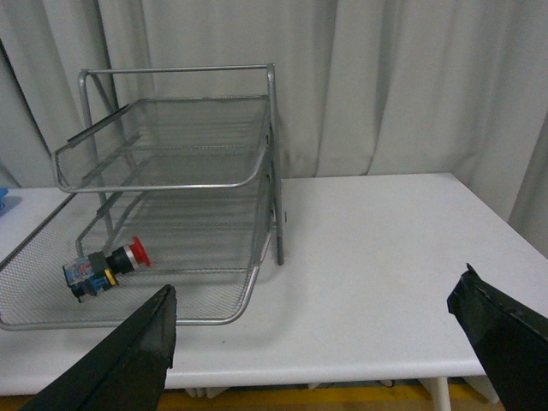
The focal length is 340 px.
how far is the button at <104, 268> in front of gripper along the direction its pointing approximately 191 millimeters
Is the rack at <258, 175> positioned less than 200 millimeters from the arm's fingertips? (Y/N) N
how much left or right till im lined up with the button at <104, 268> left 181 millimeters
